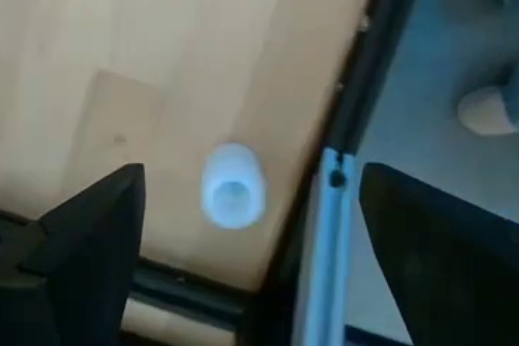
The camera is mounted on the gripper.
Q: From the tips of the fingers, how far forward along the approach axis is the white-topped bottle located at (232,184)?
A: 107 millimeters
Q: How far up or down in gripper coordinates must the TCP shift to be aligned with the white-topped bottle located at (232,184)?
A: down: 60 millimeters
